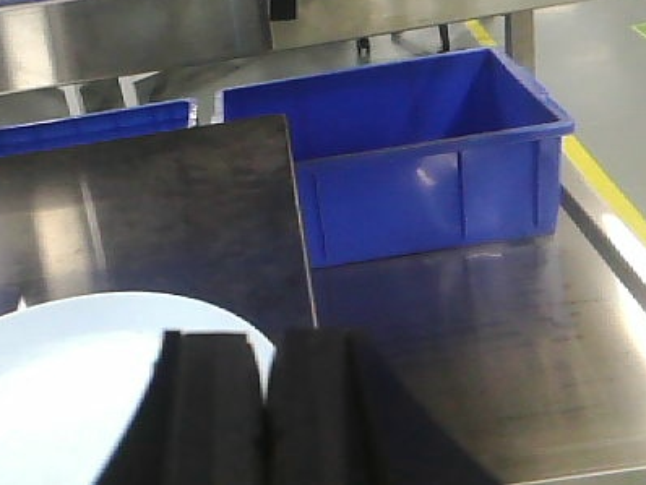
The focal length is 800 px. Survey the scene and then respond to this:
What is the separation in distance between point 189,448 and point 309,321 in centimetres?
26.9

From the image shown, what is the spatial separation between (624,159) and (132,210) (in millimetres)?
1728

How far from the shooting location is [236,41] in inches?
21.27

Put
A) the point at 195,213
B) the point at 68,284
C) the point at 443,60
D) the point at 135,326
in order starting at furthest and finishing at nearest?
1. the point at 443,60
2. the point at 195,213
3. the point at 68,284
4. the point at 135,326

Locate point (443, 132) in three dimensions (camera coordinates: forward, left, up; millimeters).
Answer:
(1324, -195, 179)

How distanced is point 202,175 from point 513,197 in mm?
721

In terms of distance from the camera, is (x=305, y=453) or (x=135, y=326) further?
(x=135, y=326)

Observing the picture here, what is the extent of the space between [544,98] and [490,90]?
0.159 metres

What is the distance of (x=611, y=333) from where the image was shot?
975 mm

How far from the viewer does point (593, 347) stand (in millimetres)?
961

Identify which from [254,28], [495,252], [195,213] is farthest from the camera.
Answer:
[495,252]

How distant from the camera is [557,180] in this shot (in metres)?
1.131

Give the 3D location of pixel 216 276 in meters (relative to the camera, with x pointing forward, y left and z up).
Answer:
(0.399, 0.052, -0.017)

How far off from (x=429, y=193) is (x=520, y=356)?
0.847 feet

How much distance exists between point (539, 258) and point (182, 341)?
1058mm

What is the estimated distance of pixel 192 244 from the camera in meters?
0.429

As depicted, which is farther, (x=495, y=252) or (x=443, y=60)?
(x=443, y=60)

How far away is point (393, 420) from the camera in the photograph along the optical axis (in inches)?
3.73

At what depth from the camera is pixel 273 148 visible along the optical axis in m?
0.519

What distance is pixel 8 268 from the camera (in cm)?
43.4

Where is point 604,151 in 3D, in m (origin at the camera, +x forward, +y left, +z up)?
(2.027, -0.677, 0.223)

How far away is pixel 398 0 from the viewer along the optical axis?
53.6cm

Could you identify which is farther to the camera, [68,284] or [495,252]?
[495,252]
